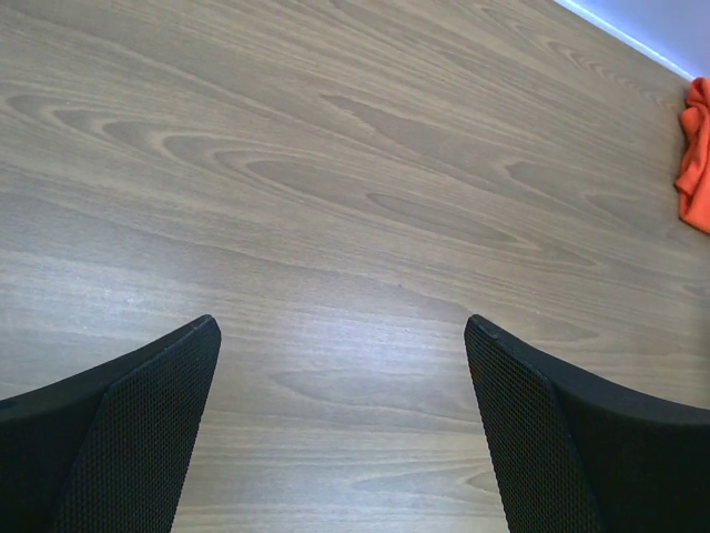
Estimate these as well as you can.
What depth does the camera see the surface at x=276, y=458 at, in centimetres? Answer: 28.3 centimetres
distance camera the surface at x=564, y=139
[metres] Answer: 0.458 metres
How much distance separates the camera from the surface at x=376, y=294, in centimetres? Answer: 33.4 centimetres
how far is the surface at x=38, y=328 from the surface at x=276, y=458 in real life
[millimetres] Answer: 161 millimetres
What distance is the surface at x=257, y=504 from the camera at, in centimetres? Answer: 27.3 centimetres
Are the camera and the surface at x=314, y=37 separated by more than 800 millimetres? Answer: Nope
